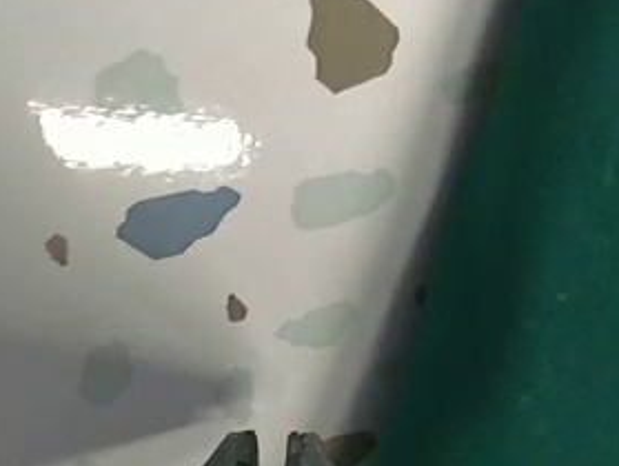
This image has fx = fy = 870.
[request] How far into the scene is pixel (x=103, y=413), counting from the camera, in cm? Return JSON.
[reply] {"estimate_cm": 14.1}
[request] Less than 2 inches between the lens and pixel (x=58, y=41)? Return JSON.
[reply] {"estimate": false}
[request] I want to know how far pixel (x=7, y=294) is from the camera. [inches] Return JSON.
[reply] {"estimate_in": 4.8}
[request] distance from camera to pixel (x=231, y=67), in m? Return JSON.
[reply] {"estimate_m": 0.126}
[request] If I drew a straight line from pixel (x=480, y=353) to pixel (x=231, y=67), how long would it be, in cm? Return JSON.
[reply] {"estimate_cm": 6.4}
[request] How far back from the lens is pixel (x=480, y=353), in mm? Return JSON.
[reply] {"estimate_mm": 147}
